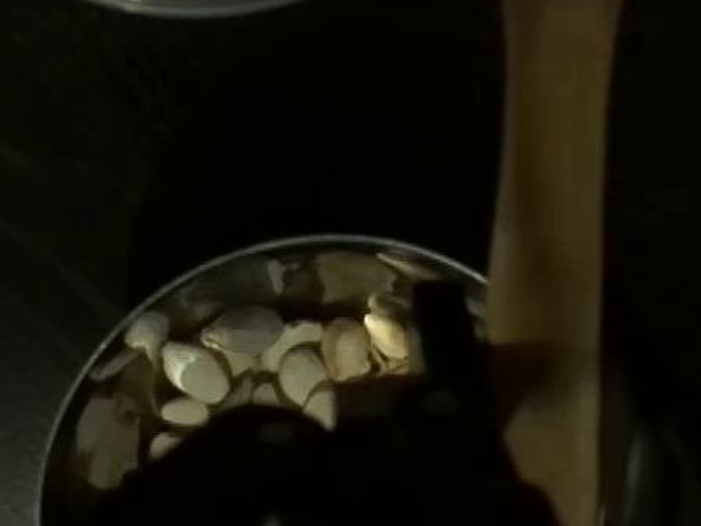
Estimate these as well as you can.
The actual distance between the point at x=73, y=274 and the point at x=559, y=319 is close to 16 cm.
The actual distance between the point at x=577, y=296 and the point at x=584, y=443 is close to 2 cm.
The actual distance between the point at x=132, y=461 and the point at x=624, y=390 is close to 15 cm.
